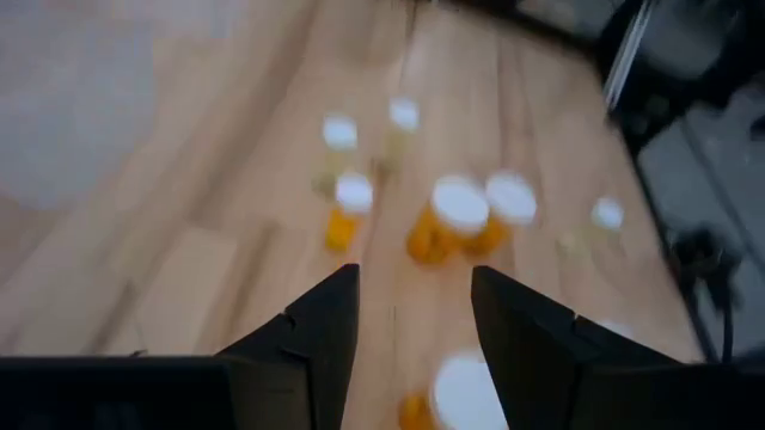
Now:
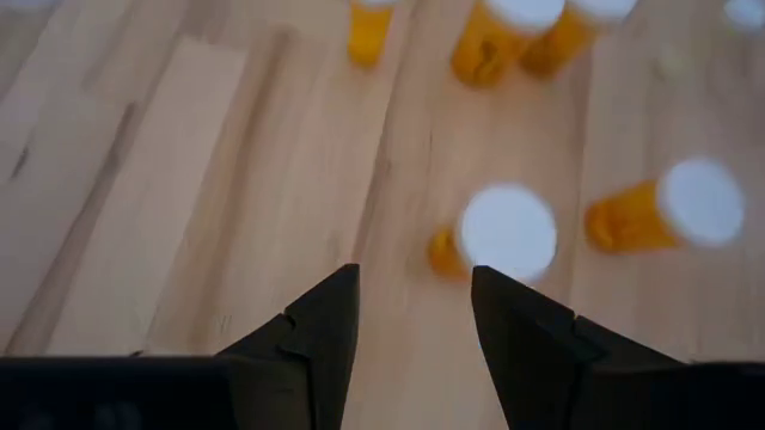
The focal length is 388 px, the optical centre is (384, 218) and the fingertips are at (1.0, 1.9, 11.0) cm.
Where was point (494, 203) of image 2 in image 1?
[460, 373]
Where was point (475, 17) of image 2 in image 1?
[424, 215]
